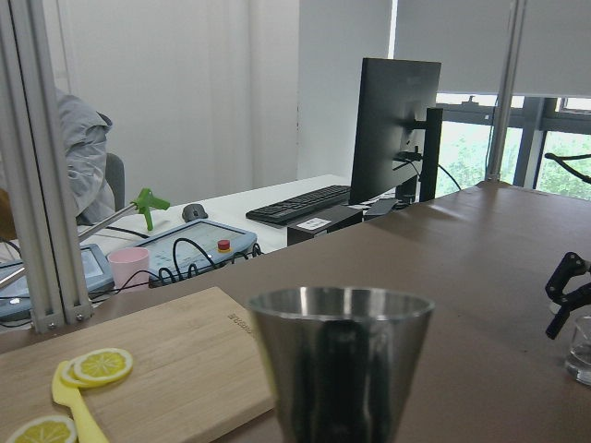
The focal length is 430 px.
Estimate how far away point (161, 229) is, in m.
1.184
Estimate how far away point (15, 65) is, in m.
0.451
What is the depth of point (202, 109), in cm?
270.0
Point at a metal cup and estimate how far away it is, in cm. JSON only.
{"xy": [339, 348], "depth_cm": 17.6}
